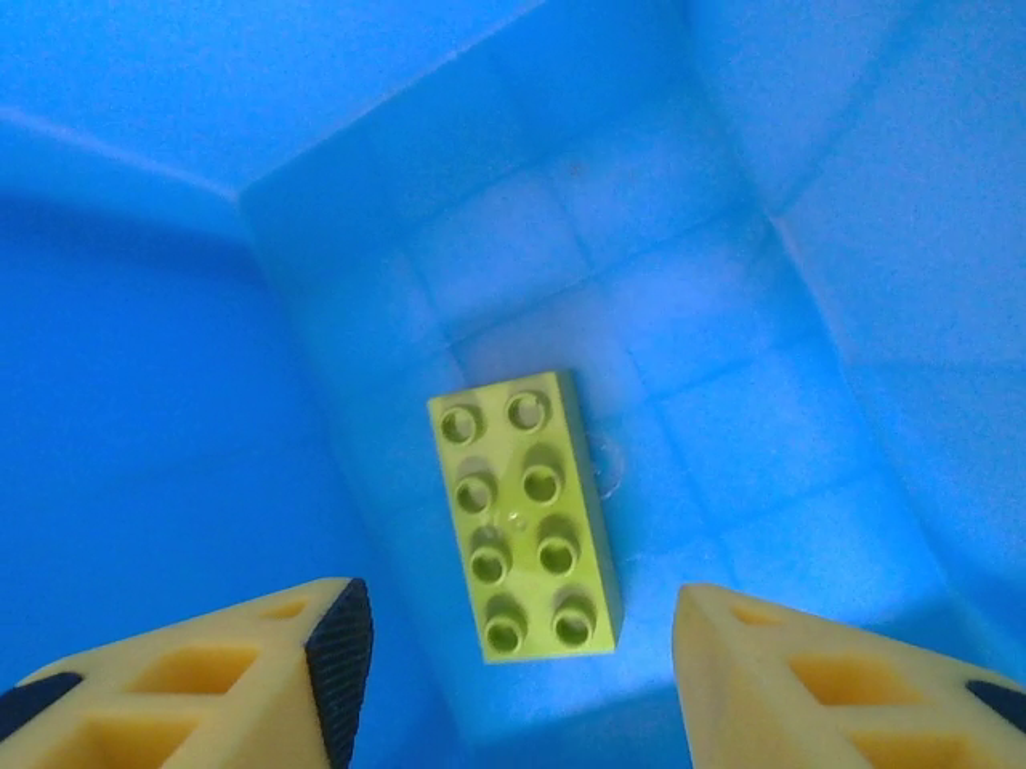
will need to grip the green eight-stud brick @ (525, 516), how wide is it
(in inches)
Somewhere near 1.4 inches.
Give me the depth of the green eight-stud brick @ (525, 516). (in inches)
I'd estimate 5.7 inches.
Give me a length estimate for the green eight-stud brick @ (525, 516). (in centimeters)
6.5 centimeters.
